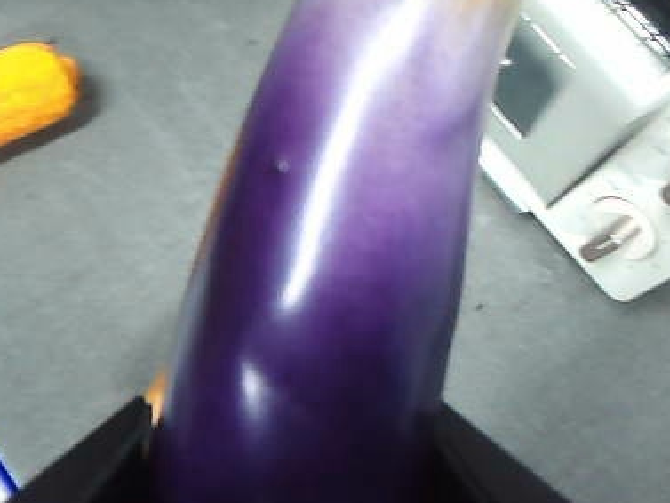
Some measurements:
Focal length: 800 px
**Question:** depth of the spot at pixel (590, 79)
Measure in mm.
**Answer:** I'd estimate 373 millimetres.

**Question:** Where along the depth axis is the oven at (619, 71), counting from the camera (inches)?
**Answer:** Depth: 14.0 inches.

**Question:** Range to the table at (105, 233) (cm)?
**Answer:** 44.1 centimetres.

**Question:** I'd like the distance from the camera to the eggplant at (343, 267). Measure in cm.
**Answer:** 9.2 centimetres, roughly.

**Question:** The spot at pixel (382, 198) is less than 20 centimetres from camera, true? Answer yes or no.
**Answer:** yes

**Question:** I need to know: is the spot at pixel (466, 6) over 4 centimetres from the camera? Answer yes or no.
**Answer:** yes

